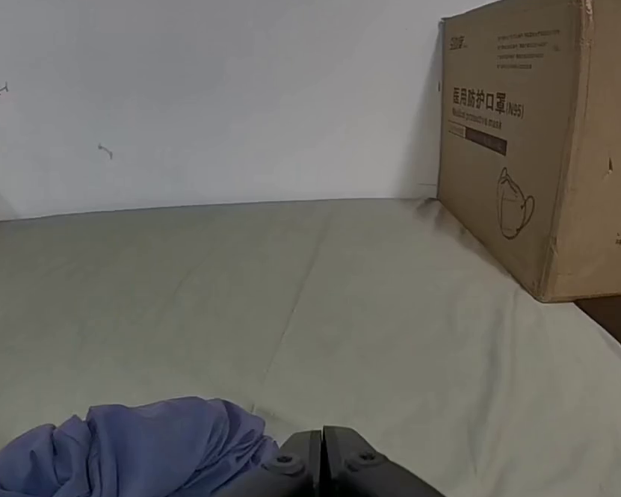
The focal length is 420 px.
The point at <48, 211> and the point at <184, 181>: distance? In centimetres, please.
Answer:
The distance is about 38.0 centimetres.
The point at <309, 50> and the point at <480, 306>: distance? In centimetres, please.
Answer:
The distance is about 60.2 centimetres.
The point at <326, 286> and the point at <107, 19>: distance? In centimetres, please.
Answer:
The distance is about 73.7 centimetres.
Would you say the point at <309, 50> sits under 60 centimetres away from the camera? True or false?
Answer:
false
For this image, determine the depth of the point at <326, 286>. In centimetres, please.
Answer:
That's 60.2 centimetres.
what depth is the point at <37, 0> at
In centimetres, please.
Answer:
Its depth is about 73.6 centimetres.
